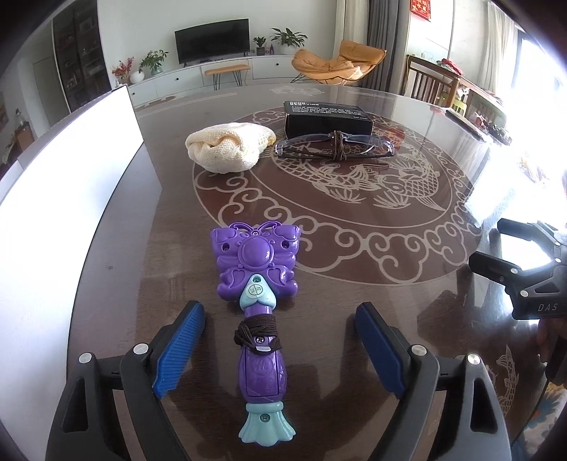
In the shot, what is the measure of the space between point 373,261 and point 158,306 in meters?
0.146

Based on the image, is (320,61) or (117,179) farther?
(320,61)

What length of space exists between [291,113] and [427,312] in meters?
0.230

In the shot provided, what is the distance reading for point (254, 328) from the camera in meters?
0.094

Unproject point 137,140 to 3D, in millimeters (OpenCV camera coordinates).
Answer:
(-204, -153, 243)

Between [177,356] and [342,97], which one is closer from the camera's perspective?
[177,356]

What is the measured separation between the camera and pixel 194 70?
1.805 m

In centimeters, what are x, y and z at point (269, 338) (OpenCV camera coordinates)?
(-0.4, 4.1, 9.2)

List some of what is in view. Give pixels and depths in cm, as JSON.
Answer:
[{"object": "purple toy wand", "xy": [257, 312], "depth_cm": 10.1}, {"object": "desk", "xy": [355, 290], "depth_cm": 12.8}]

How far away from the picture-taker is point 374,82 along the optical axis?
6.107 feet

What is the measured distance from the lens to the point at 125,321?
0.113 meters

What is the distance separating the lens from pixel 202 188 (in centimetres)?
18.6

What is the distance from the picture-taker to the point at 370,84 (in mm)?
1922

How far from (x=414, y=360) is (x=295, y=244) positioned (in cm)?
8.8

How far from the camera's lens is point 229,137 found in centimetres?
15.1

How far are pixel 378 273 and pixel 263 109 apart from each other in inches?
12.24

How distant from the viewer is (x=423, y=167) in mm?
217

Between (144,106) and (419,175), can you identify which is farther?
(144,106)
